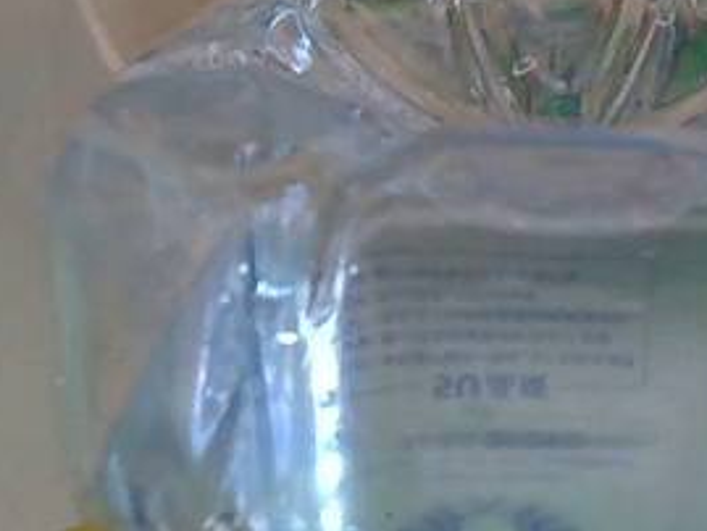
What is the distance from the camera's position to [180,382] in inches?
2.74

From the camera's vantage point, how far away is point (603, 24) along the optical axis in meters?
0.102

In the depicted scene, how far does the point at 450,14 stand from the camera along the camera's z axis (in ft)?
0.340

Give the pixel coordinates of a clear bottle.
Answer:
[569, 395]

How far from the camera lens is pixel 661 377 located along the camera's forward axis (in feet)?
0.205

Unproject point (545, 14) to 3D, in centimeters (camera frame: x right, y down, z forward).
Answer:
(2.0, -2.6, 10.3)

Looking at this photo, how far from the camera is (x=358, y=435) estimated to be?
64 millimetres

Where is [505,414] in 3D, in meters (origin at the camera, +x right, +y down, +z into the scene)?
(0.009, 0.009, 0.063)

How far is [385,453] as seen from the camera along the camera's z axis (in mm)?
63

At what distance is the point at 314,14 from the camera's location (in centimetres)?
10.4

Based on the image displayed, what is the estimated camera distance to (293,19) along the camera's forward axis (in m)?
0.104
